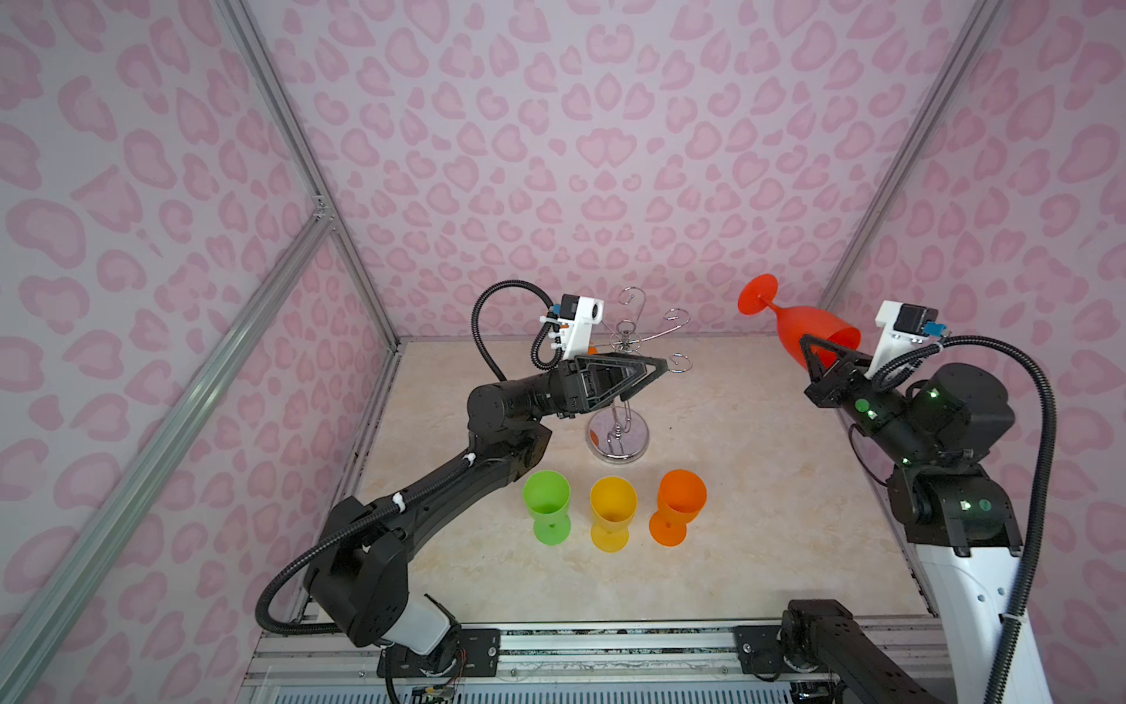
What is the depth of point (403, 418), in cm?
107.0
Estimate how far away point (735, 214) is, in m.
0.993
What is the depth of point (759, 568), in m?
0.846
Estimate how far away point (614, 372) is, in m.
0.581
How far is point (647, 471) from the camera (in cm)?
97.3
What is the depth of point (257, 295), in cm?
75.1
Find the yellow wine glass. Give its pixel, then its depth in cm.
(614, 501), 81.3 cm
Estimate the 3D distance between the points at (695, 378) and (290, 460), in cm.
92.7
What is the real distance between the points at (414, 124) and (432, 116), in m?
0.039
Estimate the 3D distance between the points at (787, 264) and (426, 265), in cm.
90.0
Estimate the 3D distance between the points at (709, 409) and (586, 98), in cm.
72.6
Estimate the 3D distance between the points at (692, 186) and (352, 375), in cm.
91.3
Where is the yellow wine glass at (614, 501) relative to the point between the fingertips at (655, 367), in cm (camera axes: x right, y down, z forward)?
-2.4, 24.3, 30.0
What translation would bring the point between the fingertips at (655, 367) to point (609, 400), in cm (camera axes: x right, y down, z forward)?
-5.6, 3.7, -2.4
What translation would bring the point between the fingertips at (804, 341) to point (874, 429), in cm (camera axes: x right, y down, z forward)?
3.0, 10.8, -9.8
